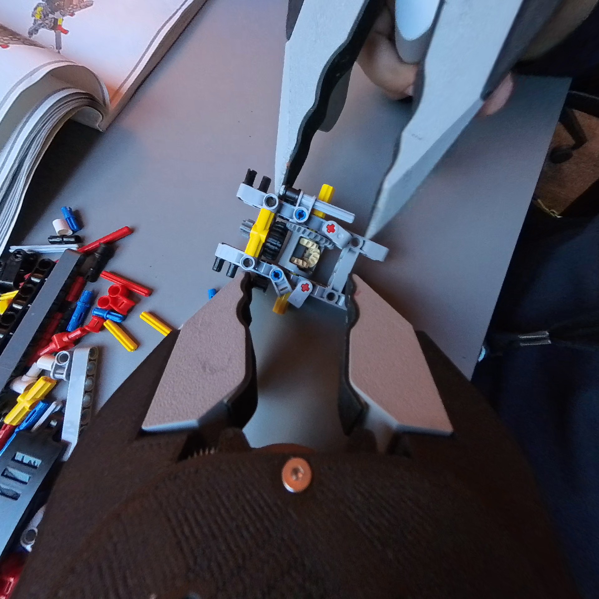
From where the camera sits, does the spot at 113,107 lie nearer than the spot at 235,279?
No.
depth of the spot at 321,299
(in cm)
13.8cm.
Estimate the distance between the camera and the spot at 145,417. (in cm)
6.4cm.
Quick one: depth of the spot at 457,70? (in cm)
9.4cm.
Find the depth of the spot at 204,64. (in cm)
19.3cm.
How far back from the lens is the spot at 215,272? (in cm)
15.4cm.
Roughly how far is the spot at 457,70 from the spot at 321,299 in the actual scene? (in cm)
10.7cm.
